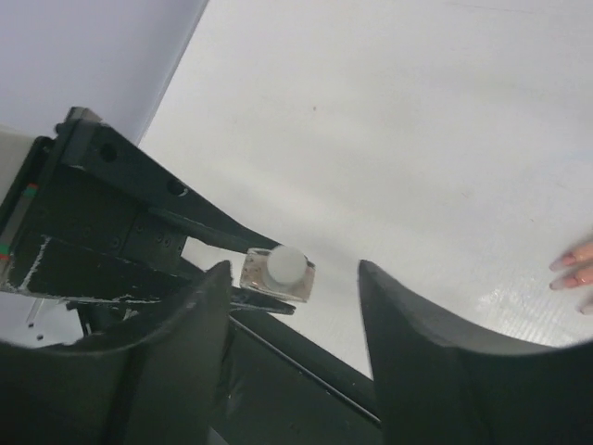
Estimate the distance that separates the surface at x=418, y=258 and the surface at x=393, y=108. No need to be exact. Reply in plain English.
That's roughly 185 millimetres.
Find the depth of the surface at x=566, y=63. No need to be exact. Reply in plain English.
Looks like 371 millimetres.
What distance is the surface at x=175, y=287 from the camera at? No need to be exact. Reply in plain English.
The depth is 167 millimetres.
The surface at x=254, y=98 is how far from the camera? No need to be exact. Reply in plain English.
Roughly 538 millimetres.
Is it more than 300 millimetres from the camera to the surface at x=508, y=129? Write 1 for yes and 0 for no.
1
Figure out whether the surface at x=36, y=171 or the surface at x=393, y=108 is nearer the camera. Reply in plain English.
Pretty sure it's the surface at x=36, y=171.
What distance separates the surface at x=418, y=258 from the camera? No need to be exact. Reply in plain English.
400 millimetres.
